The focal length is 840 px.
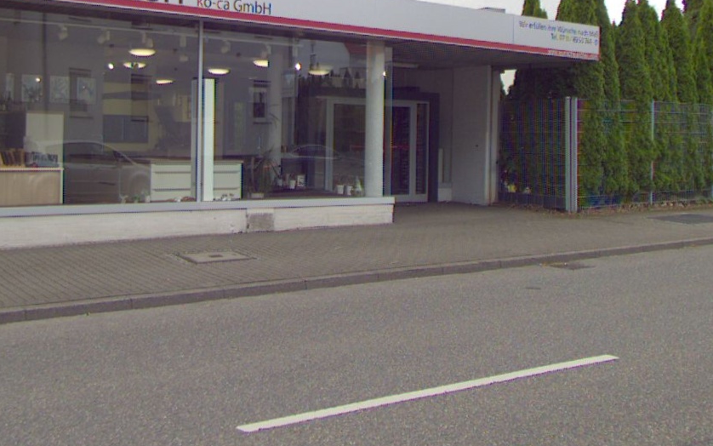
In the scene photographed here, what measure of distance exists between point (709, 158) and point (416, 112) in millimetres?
6596

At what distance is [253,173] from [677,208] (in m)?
8.08

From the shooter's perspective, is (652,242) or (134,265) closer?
(134,265)

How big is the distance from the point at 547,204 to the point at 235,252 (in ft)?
27.7

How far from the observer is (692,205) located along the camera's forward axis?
1697 cm

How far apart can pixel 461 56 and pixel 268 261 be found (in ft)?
32.5

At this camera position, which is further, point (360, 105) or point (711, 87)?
point (711, 87)

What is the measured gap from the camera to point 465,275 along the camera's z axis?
9.69 meters

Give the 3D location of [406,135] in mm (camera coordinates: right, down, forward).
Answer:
(1045, -1801, 18161)

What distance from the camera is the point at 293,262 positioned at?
9424 millimetres

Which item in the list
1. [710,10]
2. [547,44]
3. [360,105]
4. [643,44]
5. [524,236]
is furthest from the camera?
[710,10]

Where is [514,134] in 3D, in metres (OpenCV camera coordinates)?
(3.20, -1.77, 17.61)

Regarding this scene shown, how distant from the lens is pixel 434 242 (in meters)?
11.4

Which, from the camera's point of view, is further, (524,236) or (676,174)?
(676,174)

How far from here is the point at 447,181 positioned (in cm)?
1889

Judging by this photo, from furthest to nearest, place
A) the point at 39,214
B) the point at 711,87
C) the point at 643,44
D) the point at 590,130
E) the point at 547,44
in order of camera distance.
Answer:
the point at 711,87 → the point at 643,44 → the point at 590,130 → the point at 547,44 → the point at 39,214

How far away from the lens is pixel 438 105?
19.0 m

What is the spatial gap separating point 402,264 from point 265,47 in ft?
23.7

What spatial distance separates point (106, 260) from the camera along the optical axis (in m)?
9.18

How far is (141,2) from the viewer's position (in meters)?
10.2

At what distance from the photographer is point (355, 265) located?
376 inches

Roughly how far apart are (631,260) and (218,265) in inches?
208

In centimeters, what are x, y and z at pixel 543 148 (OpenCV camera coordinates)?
(364, -144, 1704)
